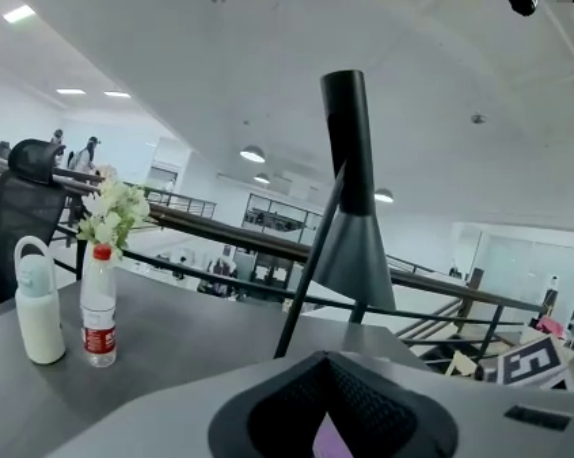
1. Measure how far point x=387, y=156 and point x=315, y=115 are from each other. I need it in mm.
1775 mm.
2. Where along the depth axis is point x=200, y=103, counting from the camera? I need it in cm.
350.2 cm.
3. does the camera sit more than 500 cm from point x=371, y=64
No.
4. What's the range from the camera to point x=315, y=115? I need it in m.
3.780 m.
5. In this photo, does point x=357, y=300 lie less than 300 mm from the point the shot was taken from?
Yes.
